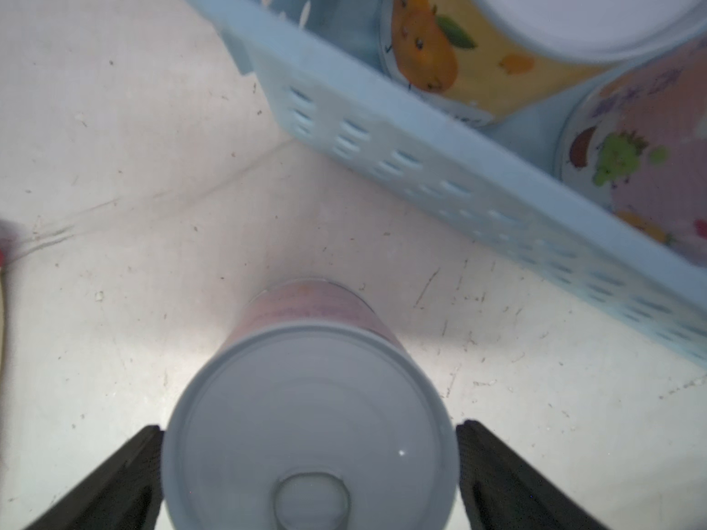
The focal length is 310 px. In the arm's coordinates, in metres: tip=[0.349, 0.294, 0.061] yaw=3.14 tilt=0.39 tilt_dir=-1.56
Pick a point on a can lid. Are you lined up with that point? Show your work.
Can lid: at (309, 448)
Going straight down, the gripper lands at: (310, 440)
Offset right in the picture ≈ 0.000 m
Offset up in the picture ≈ 0.007 m (measured in the arm's xy plane; from this camera angle, the point appears below the landing spot)
Picture right, in the arm's axes = (cos(yaw), sin(yaw)) = (cos(3.14), sin(3.14)) = (-1.000, 0.002)
Picture up, in the arm's axes = (-sin(yaw), cos(yaw)) = (-0.002, -1.000)
Move = offset right × picture right + offset up × picture up = 0.000 × (-1.000, 0.002) + 0.007 × (-0.002, -1.000) = (0.000, -0.007) m
Target = tip + move = (0.349, 0.294) + (0.000, -0.007) = (0.349, 0.287) m
Distance to move = √(0.000² + (-0.007)²) = 0.007 m
Lined up (within 0.02 m)? 0.007 < 0.02, so yes
